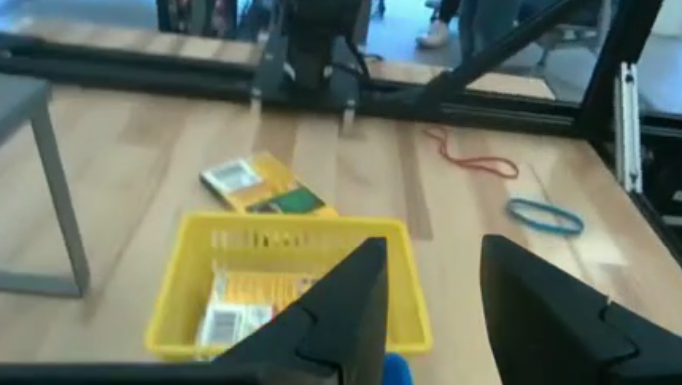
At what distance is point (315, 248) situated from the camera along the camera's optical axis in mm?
377

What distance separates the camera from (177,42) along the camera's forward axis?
740 mm

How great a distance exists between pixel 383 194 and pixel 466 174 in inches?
4.15

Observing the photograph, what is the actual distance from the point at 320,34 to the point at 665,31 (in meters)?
4.17

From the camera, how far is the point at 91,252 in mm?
403

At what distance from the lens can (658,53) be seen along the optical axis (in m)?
3.41

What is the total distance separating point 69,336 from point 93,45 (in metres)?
0.48

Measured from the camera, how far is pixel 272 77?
622mm

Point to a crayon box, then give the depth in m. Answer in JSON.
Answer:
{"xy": [250, 299], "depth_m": 0.345}

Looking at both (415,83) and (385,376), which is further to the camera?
(415,83)

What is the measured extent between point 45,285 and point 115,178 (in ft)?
0.43

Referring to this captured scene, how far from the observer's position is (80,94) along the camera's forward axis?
59.6 cm

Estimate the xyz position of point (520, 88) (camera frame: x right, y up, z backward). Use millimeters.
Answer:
(262, 152, -723)

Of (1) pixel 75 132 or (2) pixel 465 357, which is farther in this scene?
(1) pixel 75 132

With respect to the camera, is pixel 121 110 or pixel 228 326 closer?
pixel 228 326

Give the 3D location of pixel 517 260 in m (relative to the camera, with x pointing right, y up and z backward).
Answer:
(0.031, -0.012, -0.089)

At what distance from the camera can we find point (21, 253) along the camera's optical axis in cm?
39.6

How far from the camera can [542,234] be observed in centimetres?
46.8
